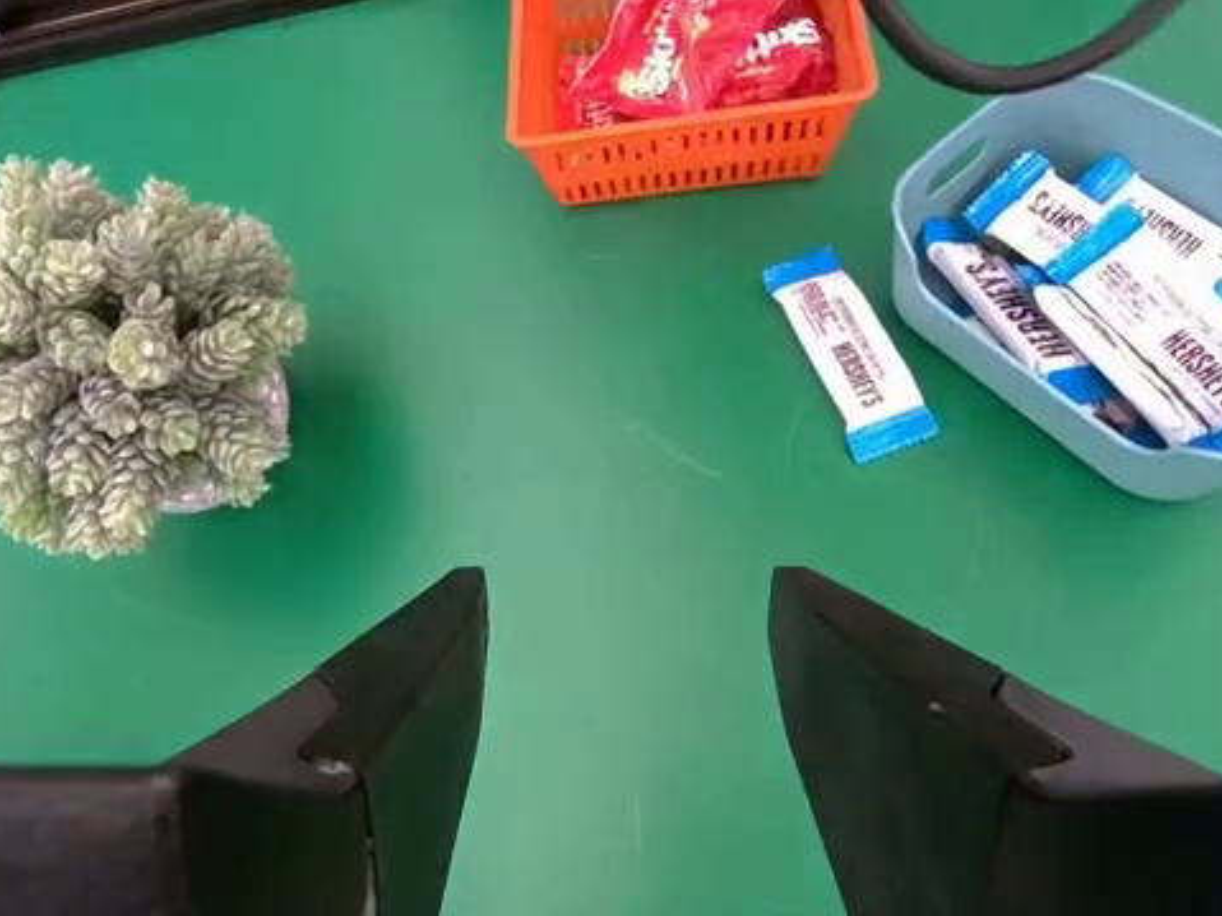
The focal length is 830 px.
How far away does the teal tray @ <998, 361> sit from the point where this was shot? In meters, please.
about 0.299 meters

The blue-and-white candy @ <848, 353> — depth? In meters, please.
about 0.334 meters

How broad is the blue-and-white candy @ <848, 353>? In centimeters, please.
about 3.3 centimeters

